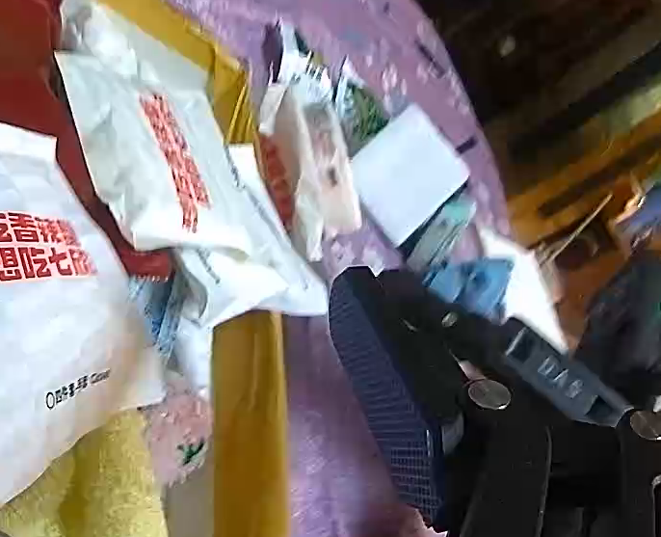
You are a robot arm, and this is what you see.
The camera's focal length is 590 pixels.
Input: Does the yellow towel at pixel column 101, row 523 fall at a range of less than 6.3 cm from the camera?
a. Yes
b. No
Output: b
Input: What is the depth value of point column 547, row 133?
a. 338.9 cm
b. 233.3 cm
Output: b
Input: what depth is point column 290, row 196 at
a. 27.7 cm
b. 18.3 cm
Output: a
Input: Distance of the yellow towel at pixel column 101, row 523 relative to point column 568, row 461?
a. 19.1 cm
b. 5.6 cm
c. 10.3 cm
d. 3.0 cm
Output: c
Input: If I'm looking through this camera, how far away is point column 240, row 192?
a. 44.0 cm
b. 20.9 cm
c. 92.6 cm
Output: b
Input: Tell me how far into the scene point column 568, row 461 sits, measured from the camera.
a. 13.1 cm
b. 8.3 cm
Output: b
